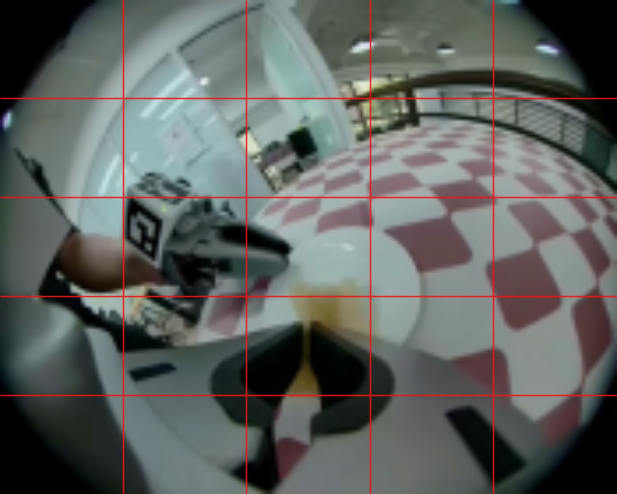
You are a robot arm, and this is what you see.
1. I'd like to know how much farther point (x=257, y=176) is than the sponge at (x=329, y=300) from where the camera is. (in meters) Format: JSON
{"result_m": 1.135}
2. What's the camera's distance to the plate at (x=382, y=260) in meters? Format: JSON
{"result_m": 0.129}
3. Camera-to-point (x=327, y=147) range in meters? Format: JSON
{"result_m": 1.645}
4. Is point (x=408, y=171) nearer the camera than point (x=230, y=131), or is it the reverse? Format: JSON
{"result": "point (x=408, y=171)"}
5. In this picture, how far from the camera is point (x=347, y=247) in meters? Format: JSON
{"result_m": 0.160}
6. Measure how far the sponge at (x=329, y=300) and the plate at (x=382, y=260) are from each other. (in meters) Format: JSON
{"result_m": 0.069}
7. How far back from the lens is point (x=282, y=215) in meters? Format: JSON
{"result_m": 0.310}
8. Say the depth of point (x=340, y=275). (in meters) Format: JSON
{"result_m": 0.145}
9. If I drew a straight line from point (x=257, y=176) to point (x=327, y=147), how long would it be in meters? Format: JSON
{"result_m": 1.041}
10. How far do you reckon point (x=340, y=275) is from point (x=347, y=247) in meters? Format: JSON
{"result_m": 0.034}
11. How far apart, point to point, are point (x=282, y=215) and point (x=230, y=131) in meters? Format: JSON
{"result_m": 1.293}
